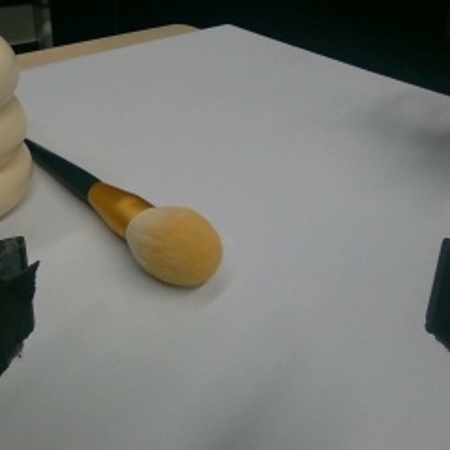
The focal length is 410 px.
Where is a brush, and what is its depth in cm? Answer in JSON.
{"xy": [171, 239], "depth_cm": 21.6}
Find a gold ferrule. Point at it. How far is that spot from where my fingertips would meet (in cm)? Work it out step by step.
Where the fingertips would meet: pixel (230, 248), depth ≈ 11.2 cm
Gold ferrule: pixel (117, 203), depth ≈ 24.9 cm
Ahead = object depth − fingertip depth = 24.9 − 11.2 = 13.7 cm
Right of the fingertips ≈ -5.6 cm
Down from the fingertips ≈ -1.9 cm
Straight-line distance = √(ahead² + right² + down²) = √(13.7² + (-5.6)² + (-1.9)²) = 14.9 cm
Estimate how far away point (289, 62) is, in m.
0.570
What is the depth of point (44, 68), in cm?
45.8
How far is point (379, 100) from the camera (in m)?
0.495
